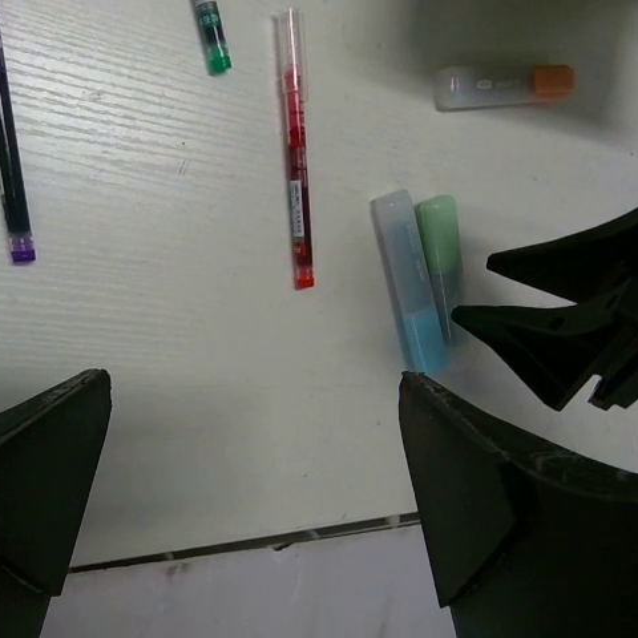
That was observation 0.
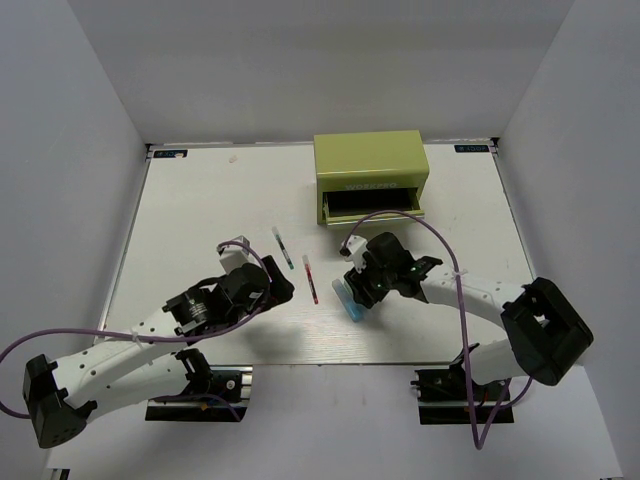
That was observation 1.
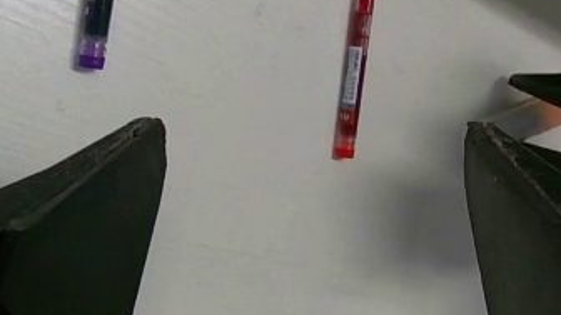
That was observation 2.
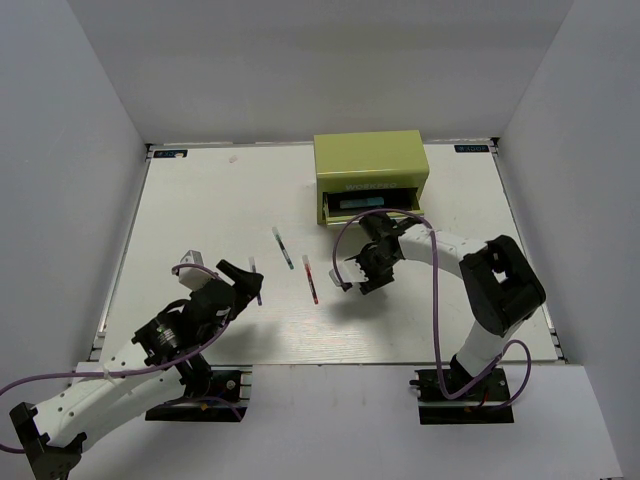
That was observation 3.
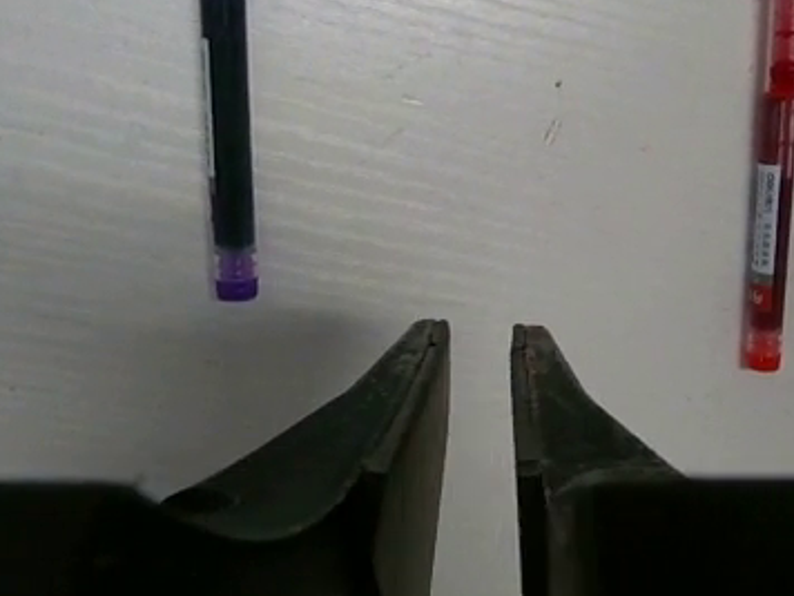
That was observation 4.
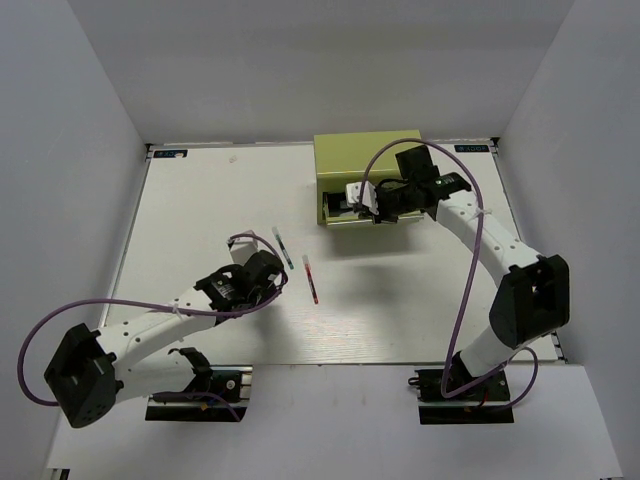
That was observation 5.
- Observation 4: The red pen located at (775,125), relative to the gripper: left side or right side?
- To bring the tool in line with the red pen located at (775,125), nudge it right.
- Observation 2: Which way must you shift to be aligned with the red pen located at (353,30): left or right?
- Relative to the gripper, the red pen located at (353,30) is on the right.
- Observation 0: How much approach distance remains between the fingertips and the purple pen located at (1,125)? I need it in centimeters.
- The fingertips would draw level with the purple pen located at (1,125) after a forward move of 11.2 cm.
